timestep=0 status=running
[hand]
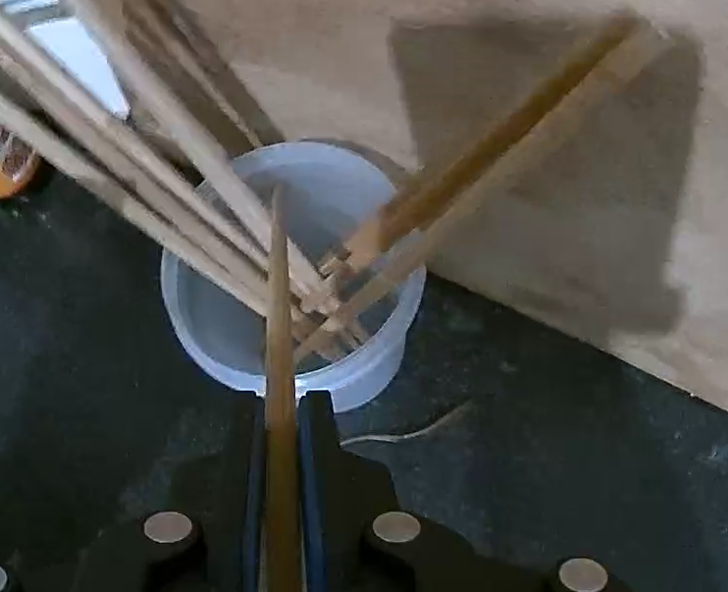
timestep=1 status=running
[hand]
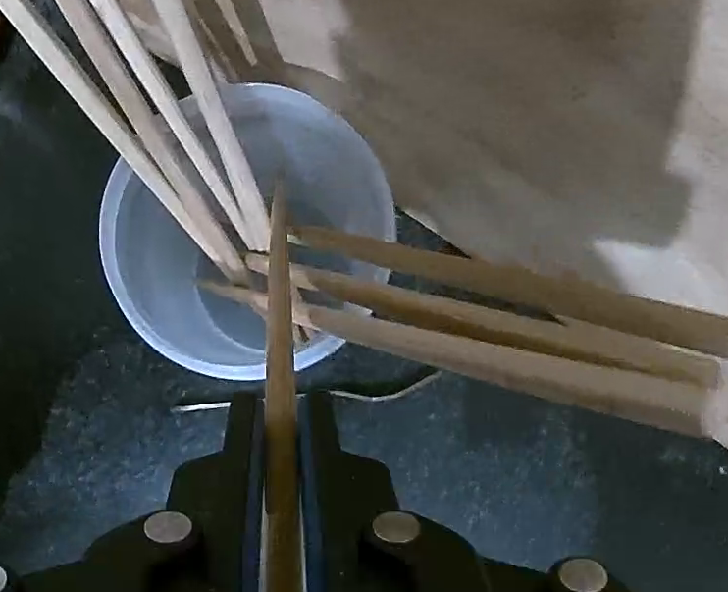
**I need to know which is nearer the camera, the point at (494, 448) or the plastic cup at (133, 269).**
The plastic cup at (133, 269) is closest.

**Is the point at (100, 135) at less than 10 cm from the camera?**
No

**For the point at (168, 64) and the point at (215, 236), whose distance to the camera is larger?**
The point at (168, 64) is the more distant one.

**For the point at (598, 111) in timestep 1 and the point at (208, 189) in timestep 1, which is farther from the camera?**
The point at (208, 189) in timestep 1 is more distant.

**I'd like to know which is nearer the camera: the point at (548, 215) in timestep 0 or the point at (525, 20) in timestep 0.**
Should be the point at (525, 20) in timestep 0.

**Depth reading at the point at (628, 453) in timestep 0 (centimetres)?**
The camera is 27.3 cm from the point at (628, 453) in timestep 0.

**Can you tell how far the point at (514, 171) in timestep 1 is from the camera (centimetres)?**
21.3 cm or so.

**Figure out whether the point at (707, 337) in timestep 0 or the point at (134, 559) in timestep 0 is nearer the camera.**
Closer: the point at (134, 559) in timestep 0

